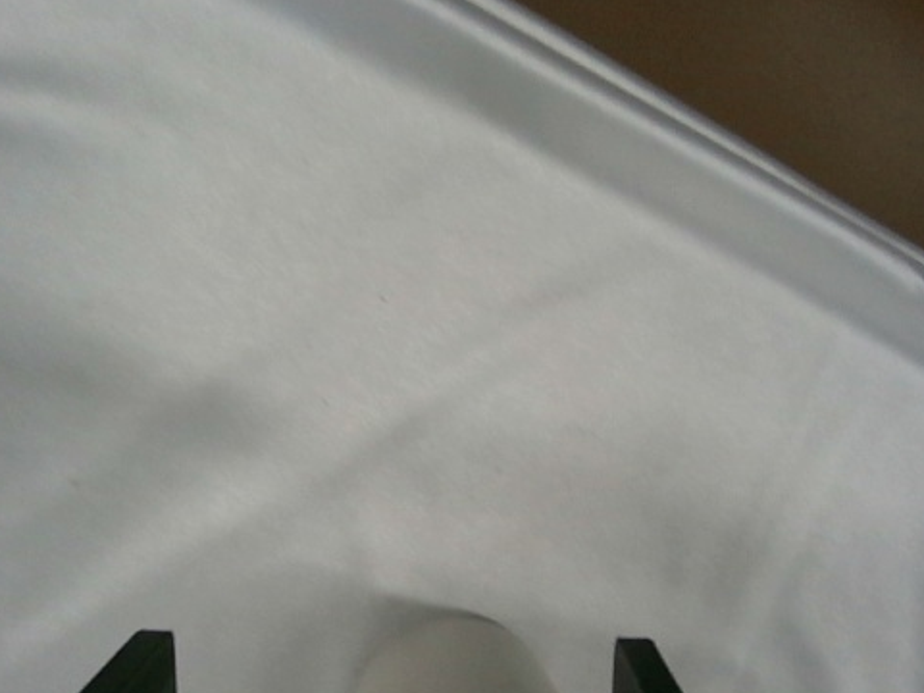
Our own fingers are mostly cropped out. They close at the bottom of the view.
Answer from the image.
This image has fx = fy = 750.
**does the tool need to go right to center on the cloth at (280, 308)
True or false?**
False.

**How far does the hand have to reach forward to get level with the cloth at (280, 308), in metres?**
0.139

